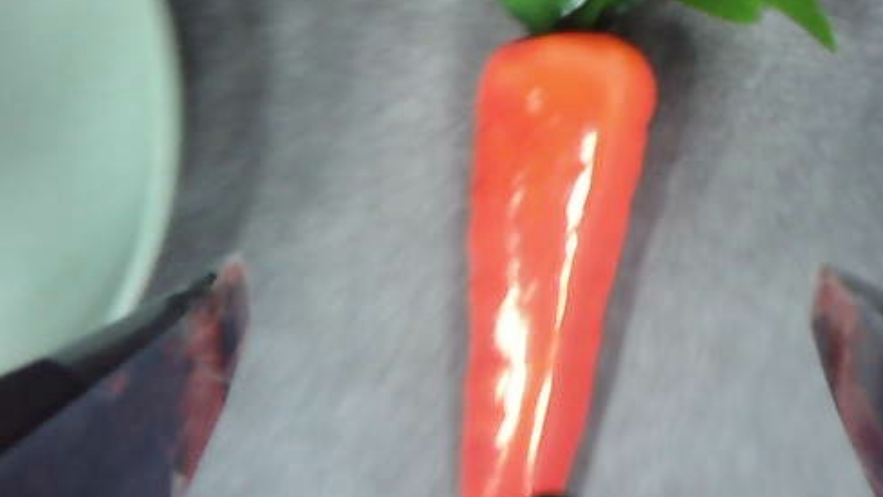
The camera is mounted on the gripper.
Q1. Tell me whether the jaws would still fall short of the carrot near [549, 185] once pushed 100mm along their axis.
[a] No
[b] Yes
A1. [a] No

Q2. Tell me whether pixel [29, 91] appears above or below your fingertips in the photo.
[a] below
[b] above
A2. [b] above

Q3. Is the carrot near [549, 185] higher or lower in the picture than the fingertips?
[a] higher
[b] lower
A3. [a] higher

